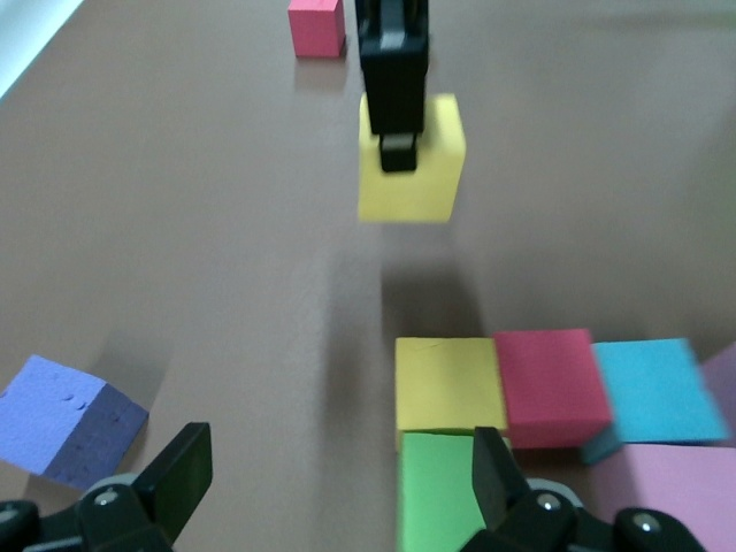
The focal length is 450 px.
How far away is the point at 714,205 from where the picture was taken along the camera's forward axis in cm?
41.3

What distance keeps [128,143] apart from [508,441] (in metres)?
0.50

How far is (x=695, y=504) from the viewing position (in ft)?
0.74

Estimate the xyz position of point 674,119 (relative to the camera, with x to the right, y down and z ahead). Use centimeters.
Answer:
(33.1, -17.7, 48.3)

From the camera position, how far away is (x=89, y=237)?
0.43 metres

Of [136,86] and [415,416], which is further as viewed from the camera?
[136,86]

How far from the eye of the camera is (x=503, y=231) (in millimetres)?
408

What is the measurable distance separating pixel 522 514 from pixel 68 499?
0.32 meters

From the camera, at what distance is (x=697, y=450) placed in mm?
240

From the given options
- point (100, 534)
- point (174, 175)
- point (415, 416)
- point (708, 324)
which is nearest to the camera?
point (100, 534)

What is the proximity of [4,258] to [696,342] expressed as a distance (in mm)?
609

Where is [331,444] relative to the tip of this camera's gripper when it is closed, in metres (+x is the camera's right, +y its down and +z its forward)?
(-0.018, 0.052, 0.147)

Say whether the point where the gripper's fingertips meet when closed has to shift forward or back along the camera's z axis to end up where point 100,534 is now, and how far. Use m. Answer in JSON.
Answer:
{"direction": "back", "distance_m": 0.071}

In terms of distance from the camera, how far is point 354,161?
471 millimetres

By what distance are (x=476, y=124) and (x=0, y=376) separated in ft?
1.65

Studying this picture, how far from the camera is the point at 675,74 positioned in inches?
20.77

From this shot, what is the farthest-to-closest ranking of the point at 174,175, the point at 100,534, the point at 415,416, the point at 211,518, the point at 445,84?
the point at 445,84 → the point at 174,175 → the point at 211,518 → the point at 415,416 → the point at 100,534

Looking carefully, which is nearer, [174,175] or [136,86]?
[174,175]

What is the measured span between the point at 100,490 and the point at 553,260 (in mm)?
366

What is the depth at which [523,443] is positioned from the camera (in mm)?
291

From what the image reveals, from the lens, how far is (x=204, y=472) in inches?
5.71

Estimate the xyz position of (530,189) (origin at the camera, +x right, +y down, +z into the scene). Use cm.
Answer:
(15.6, -9.0, 43.6)

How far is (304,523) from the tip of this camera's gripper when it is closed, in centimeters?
15.6

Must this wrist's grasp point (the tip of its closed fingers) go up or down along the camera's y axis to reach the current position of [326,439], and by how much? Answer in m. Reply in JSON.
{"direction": "down", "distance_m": 0.050}

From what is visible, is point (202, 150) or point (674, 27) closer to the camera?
point (202, 150)

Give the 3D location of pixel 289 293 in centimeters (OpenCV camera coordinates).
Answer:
(-7.1, 1.1, 38.3)

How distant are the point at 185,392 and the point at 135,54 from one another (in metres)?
0.52
